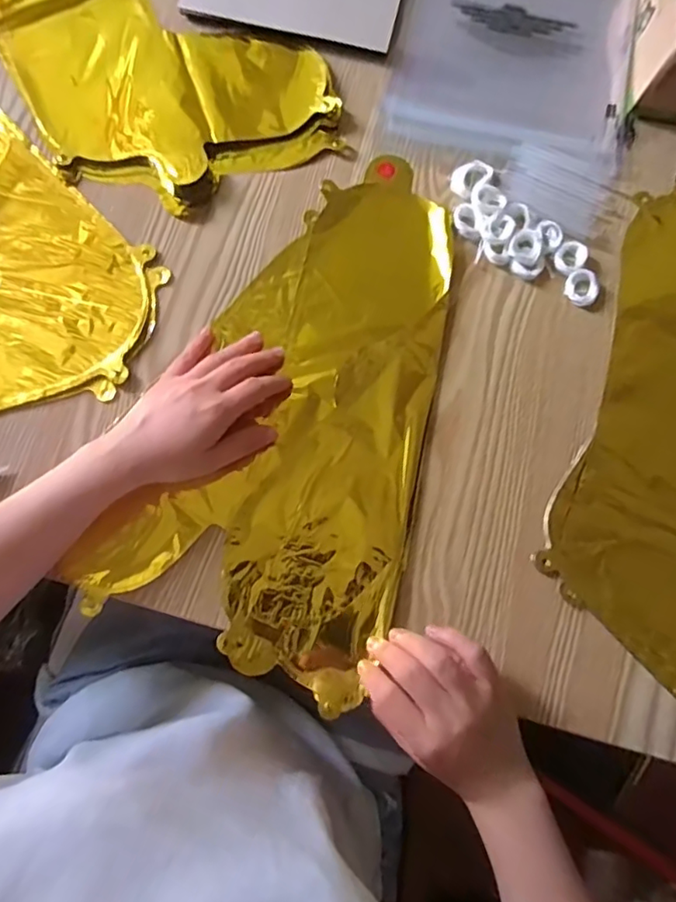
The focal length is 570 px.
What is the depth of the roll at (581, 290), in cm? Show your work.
Edge pixels: (582, 268), (582, 308)
Physical size ≈ 3.3 cm
Size in pixels = 308 - 268 = 40 px
Depth = focal length · physical size / size in pixels = 570 · 3.3 / 40 = 47.0 cm
